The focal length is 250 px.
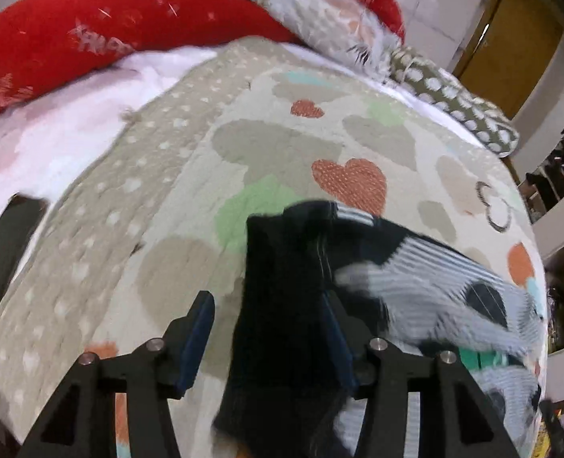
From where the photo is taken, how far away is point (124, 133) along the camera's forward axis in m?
0.21

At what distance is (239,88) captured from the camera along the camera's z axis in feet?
1.00

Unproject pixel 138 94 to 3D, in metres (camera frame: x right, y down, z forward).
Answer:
(-0.216, -0.208, 0.288)

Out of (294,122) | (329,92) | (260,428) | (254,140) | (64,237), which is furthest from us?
(329,92)

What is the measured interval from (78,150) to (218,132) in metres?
0.18

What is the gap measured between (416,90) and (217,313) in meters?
0.60

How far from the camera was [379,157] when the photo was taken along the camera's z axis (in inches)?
11.41

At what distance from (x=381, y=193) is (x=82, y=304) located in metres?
0.31

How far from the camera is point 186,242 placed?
18.6cm

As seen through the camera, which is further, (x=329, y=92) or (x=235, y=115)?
(x=329, y=92)

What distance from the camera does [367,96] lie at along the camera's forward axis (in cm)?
37.1

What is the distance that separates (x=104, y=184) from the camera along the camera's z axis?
0.19 m

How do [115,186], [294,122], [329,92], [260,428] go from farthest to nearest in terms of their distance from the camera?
[329,92] → [294,122] → [115,186] → [260,428]

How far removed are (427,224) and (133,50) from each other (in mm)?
561

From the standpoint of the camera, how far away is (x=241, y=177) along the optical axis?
23.0 centimetres

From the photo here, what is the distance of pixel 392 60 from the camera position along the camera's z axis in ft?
1.54

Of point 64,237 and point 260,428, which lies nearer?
point 260,428

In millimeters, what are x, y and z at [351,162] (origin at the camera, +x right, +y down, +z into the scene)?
(83, -79, 275)

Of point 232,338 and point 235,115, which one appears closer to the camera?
point 232,338

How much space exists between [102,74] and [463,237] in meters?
0.67

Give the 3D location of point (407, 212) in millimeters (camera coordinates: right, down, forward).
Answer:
(143, -19, 255)

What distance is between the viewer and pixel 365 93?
14.93 inches

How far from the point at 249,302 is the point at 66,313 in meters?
0.15
